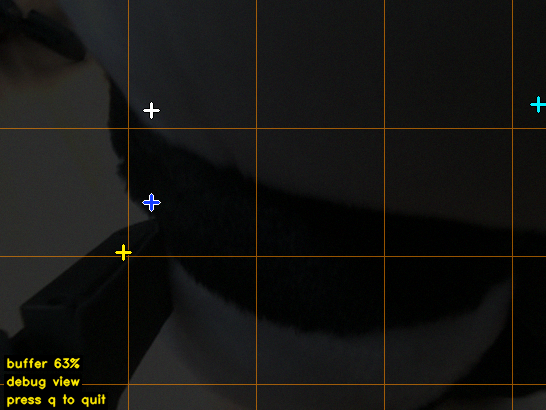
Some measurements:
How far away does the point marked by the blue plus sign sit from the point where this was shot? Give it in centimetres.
8.5 cm

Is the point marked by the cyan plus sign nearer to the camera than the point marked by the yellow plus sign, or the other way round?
The point marked by the cyan plus sign

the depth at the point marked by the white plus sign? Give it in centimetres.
6.6 cm

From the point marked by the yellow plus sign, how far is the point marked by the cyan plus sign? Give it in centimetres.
7.3 cm

